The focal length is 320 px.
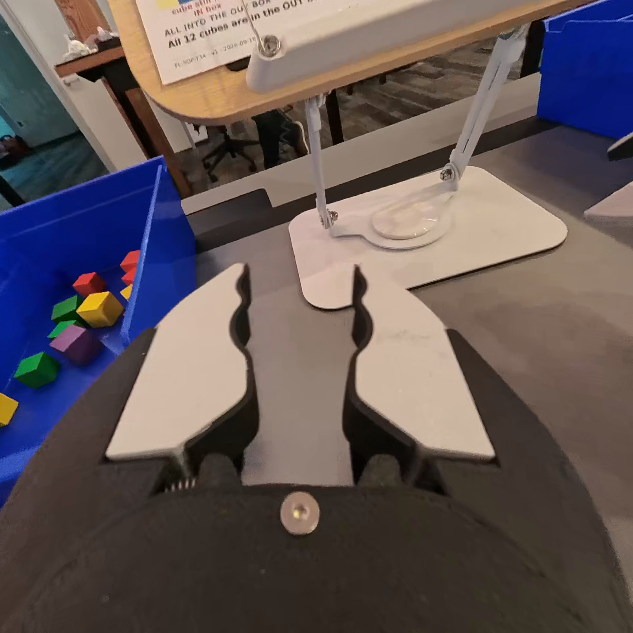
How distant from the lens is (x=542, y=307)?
0.740 feet

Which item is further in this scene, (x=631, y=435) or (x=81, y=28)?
(x=81, y=28)

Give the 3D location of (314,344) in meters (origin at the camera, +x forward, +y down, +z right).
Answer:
(0.247, 0.019, -0.002)

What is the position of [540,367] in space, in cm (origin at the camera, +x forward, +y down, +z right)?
(20.0, 2.9, 13.4)

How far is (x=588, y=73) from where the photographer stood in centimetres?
32.5

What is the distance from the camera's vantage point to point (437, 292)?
25.5 centimetres

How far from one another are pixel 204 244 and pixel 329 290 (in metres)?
0.196

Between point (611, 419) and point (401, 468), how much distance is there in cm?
17.3

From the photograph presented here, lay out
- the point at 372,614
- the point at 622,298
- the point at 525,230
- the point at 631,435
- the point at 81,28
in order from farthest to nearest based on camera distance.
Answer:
the point at 81,28 > the point at 525,230 > the point at 622,298 > the point at 631,435 > the point at 372,614

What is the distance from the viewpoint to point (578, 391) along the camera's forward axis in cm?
18.7

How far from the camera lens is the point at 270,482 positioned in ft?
0.623

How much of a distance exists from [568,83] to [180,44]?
417 mm

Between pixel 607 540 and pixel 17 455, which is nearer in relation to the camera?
pixel 607 540

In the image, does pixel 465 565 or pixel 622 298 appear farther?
pixel 622 298

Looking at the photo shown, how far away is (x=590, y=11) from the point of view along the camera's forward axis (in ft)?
1.130

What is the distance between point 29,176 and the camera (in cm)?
426.2

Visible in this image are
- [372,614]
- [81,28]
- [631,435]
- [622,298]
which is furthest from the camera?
[81,28]

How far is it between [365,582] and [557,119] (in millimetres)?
521

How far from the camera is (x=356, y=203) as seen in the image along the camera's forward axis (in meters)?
0.361

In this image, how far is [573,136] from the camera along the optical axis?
358mm

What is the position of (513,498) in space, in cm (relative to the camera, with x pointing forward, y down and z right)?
(5.9, 3.1, 3.4)

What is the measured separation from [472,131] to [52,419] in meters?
0.425

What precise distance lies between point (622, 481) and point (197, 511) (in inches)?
7.76
